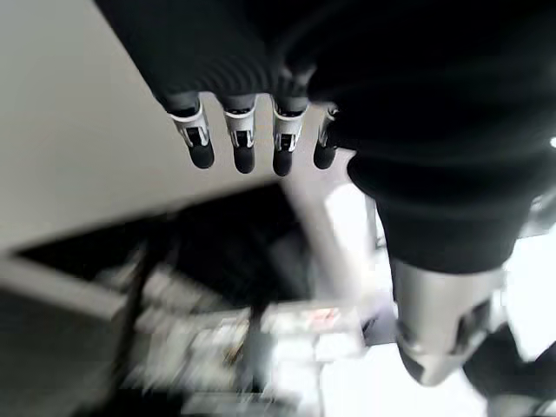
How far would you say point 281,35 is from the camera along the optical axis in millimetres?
70

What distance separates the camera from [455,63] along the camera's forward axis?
6.1 cm

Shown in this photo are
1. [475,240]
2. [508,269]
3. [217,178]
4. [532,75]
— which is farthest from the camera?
[217,178]

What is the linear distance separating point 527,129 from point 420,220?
51 mm

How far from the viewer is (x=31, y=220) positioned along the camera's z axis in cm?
41.2

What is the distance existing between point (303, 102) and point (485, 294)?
0.533 ft

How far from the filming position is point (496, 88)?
6.4 centimetres

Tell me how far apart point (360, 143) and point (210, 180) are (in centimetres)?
28.8

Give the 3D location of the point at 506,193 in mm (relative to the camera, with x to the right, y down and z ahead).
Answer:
(73, -10, 89)

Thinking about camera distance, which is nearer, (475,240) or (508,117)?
(508,117)

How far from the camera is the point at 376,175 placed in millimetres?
105

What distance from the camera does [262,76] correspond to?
0.255 feet

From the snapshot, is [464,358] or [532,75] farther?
[464,358]

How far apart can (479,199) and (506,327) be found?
0.233 metres

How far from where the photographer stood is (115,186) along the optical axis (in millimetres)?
353

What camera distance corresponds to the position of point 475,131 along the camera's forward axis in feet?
0.234

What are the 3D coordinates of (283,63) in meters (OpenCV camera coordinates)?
(0.000, -0.043, 0.073)

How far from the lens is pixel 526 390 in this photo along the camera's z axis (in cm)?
24.3

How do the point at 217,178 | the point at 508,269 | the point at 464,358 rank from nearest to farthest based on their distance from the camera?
the point at 508,269 → the point at 464,358 → the point at 217,178

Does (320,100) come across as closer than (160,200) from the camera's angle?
Yes

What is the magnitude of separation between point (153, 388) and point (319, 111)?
1.118 ft

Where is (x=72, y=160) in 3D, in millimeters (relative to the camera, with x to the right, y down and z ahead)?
(-244, -74, 314)

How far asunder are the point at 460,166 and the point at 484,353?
268 millimetres
